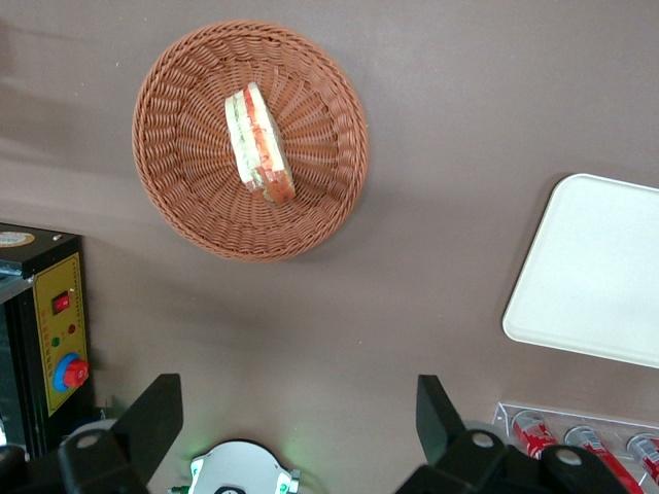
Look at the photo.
**Question:** Is the sandwich to the right of the robot's fingers? True or false?
**Answer:** False

**Question:** Which direction in the image should the basket near (170,195) move to be in line with the gripper? Say right or left.
**Answer:** Right

